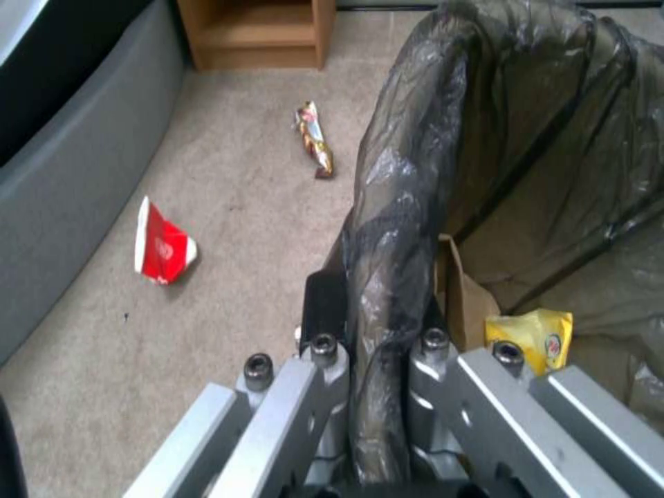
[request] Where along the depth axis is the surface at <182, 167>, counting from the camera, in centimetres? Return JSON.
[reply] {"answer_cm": 82}
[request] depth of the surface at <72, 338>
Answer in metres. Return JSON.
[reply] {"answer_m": 0.59}
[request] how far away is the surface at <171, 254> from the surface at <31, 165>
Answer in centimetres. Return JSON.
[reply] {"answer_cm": 24}
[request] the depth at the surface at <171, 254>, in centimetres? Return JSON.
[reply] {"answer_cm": 65}
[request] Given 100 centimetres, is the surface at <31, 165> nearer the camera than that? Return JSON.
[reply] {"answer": true}
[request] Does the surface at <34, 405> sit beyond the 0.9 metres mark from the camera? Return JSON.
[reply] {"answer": false}
